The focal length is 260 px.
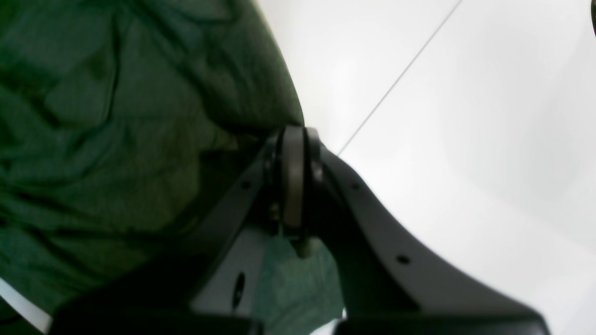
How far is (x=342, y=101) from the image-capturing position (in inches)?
8.14

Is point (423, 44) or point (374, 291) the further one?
point (423, 44)

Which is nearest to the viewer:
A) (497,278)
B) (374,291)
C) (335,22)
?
(374,291)

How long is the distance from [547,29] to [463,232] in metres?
0.194

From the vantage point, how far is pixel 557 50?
0.223 m

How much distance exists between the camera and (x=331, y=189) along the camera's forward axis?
0.281 ft

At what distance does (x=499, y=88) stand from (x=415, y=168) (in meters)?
0.101

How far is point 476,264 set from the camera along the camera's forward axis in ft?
0.814

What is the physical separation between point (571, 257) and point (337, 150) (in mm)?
280

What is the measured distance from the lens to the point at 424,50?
8.18 inches

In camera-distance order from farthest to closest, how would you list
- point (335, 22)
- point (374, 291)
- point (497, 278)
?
point (497, 278) > point (335, 22) > point (374, 291)

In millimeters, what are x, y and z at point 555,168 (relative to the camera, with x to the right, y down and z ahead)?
(246, 1, 242)

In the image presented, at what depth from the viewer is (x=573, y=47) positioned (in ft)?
0.736

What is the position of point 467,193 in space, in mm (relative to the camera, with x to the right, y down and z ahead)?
(155, 24, 234)

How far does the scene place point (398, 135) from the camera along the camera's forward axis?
0.713ft

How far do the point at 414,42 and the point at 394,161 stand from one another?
0.322 ft

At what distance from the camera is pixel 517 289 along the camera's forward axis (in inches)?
10.21

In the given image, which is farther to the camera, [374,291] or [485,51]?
[485,51]

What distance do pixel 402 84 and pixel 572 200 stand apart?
0.218 m

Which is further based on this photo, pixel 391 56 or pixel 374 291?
pixel 391 56

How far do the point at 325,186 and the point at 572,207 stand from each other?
315 millimetres

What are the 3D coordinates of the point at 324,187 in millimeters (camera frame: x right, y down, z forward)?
(9, 7, 88)

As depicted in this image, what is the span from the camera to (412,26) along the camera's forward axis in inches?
8.00
